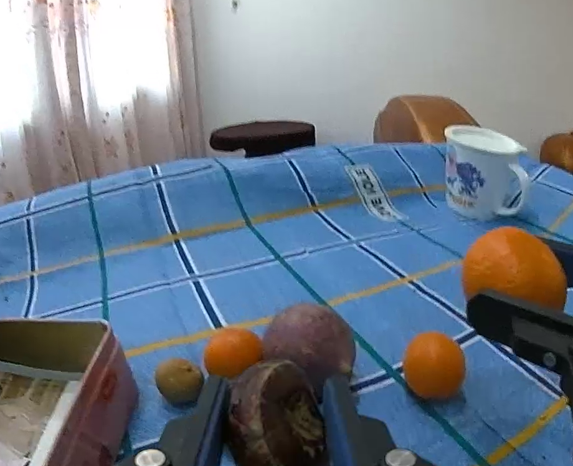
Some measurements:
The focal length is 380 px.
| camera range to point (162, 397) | 7.6 inches. |
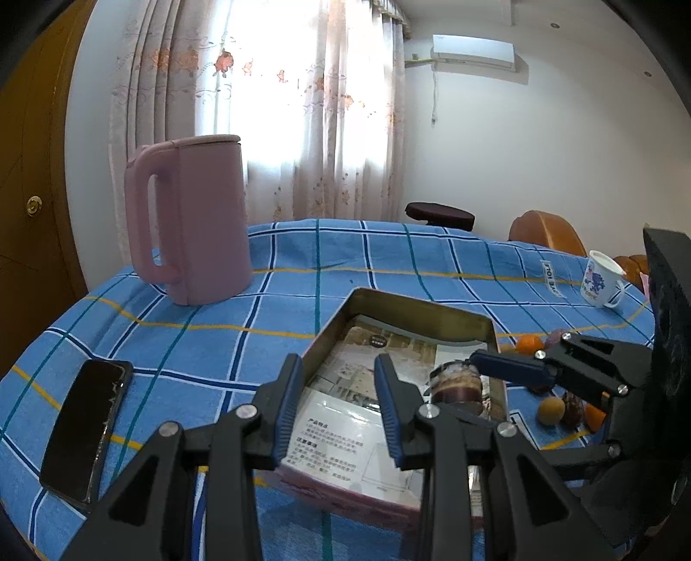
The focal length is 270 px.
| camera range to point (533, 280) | 16.2 inches. |
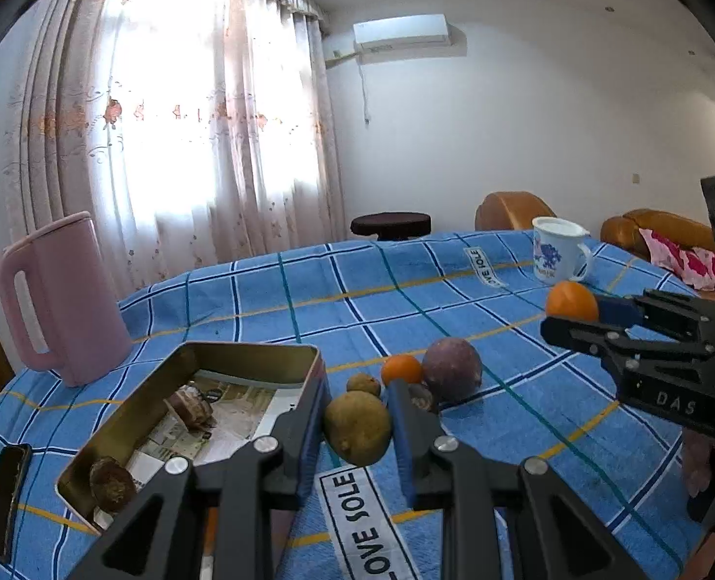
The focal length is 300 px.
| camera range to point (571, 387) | 8.0 inches. |
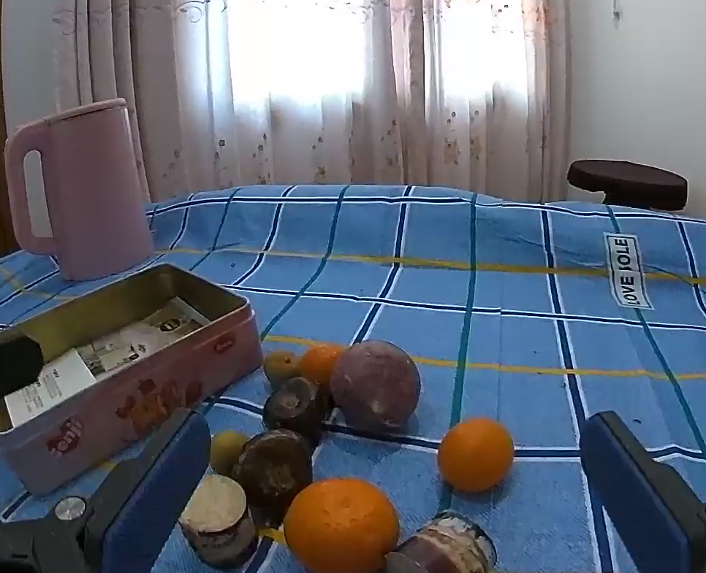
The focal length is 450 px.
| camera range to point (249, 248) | 20.3 inches. |
